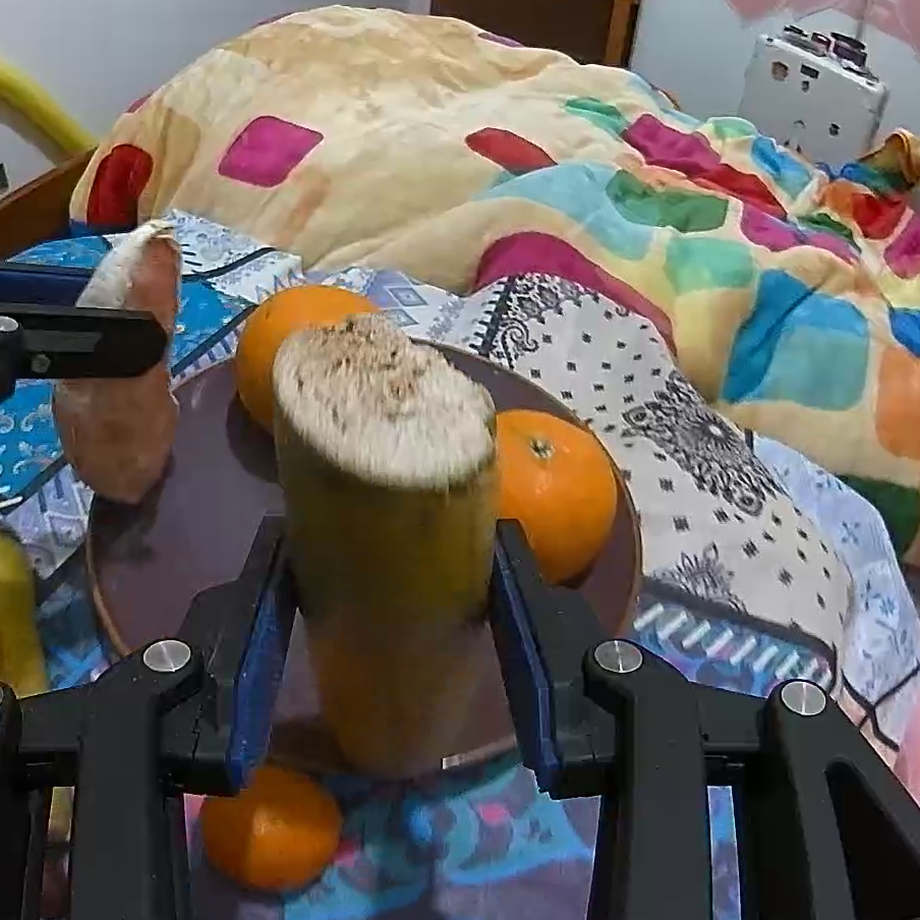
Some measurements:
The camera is 7.6 in above the bed.
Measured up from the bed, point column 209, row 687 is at 4.5 in.
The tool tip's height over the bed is 3.2 in.
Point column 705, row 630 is 0.0 in above the bed.
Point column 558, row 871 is 0.0 in above the bed.
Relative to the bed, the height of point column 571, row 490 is 1.9 in.
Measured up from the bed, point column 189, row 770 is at 4.5 in.
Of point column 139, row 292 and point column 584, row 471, point column 139, row 292 is higher.
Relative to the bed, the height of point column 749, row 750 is 4.8 in.
